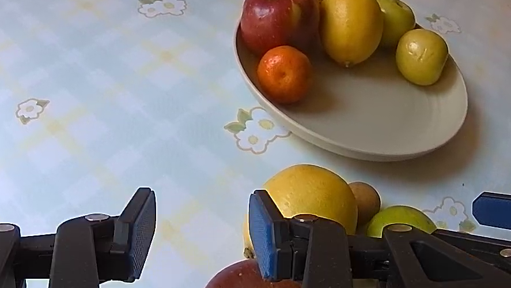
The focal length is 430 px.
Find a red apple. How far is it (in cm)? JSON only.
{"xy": [280, 7], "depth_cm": 30.5}
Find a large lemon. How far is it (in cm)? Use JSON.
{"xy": [302, 189], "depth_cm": 20.2}
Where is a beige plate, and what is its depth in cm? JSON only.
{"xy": [363, 111], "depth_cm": 31.3}
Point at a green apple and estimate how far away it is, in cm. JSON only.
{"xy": [398, 14], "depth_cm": 34.0}
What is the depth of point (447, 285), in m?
0.063
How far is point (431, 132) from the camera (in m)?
0.296
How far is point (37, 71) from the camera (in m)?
0.325
